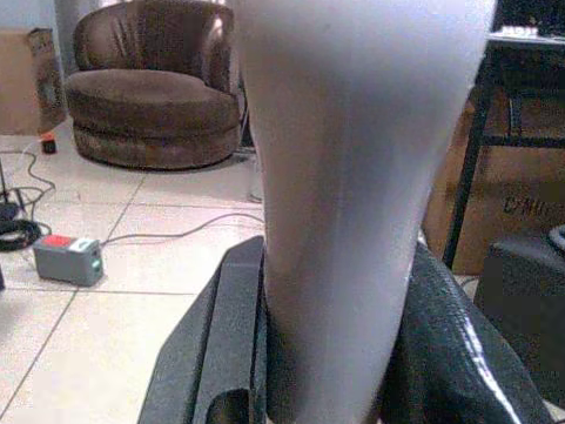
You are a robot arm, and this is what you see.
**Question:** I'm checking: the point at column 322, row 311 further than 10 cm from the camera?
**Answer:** no

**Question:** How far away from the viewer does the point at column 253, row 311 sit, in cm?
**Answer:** 6.7

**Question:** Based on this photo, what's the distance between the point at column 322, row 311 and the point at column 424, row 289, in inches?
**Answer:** 0.7

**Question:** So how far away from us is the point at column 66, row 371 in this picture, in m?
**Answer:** 0.924

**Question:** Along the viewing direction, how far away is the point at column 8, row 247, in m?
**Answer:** 1.291

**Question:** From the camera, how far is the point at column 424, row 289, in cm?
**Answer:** 7.0

